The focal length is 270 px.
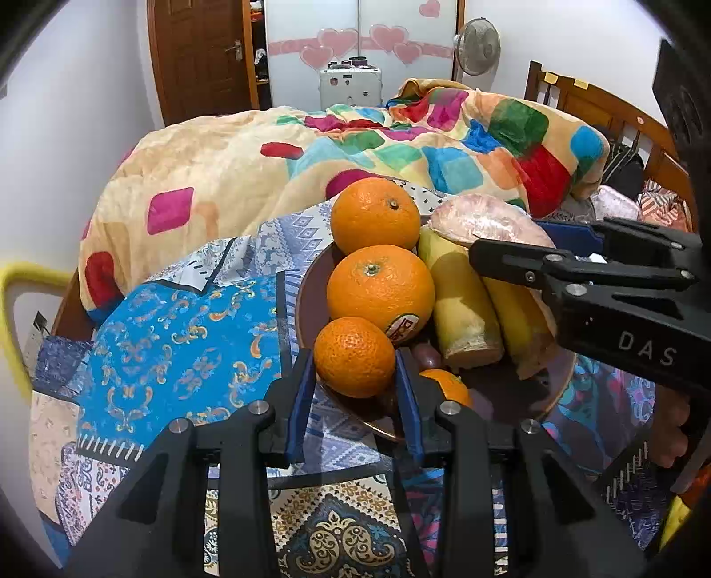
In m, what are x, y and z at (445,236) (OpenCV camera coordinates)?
(0.046, -0.026, 0.135)

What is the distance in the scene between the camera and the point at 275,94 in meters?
1.45

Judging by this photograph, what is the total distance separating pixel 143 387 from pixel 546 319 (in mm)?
254

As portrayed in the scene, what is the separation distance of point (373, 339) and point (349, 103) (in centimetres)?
162.4

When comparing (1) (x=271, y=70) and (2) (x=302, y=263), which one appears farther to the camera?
(1) (x=271, y=70)

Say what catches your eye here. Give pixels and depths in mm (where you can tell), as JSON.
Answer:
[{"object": "colourful blanket", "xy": [311, 151], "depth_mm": 398}, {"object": "small orange", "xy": [354, 356], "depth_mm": 104}, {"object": "fan", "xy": [478, 47]}, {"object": "wooden door", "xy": [200, 58]}]

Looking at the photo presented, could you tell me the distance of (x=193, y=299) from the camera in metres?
0.19

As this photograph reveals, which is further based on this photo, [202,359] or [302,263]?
[302,263]

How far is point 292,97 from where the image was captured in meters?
1.49

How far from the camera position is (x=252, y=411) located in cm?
7.4

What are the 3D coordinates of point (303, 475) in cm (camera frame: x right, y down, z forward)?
(-2.8, 9.9, 11.6)

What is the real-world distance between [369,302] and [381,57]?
2.04 m

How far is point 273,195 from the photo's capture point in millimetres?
382

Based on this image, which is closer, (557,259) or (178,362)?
(557,259)

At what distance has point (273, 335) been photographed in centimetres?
17.5

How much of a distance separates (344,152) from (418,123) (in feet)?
1.61

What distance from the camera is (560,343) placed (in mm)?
63

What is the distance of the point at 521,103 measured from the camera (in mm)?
466
